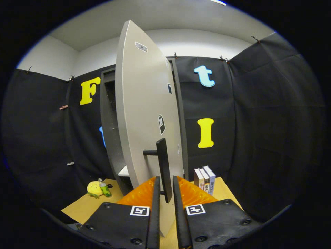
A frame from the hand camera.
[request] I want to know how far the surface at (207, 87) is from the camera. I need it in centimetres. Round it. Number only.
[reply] 93
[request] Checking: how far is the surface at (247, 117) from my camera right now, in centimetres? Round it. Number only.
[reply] 79
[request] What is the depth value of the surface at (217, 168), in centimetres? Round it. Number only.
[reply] 99
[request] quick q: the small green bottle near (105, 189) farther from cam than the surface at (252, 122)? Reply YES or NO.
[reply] NO.
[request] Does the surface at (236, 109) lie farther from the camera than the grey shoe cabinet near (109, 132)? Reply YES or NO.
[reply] YES.
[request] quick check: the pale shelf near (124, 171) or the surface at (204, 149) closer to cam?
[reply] pale shelf near (124, 171)
